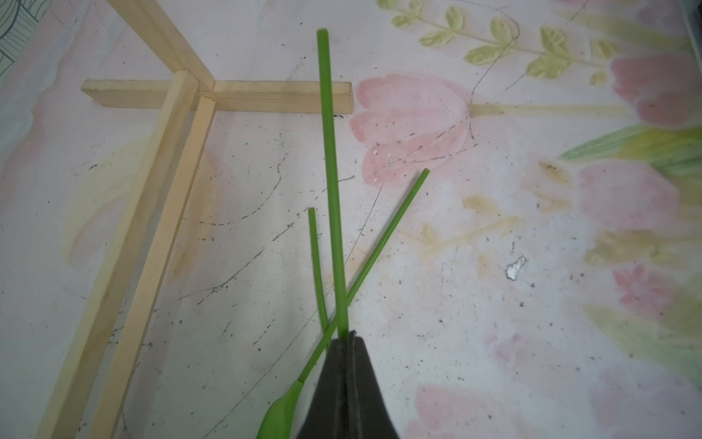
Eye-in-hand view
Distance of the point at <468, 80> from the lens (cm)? approx. 21.2 cm
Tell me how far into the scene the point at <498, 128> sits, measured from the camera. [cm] approx. 19.5 cm
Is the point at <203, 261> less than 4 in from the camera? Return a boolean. false
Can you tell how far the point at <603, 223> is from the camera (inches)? approx. 6.5 in
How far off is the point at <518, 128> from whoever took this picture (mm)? approx. 193 mm
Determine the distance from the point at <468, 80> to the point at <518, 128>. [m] approx. 0.057 m
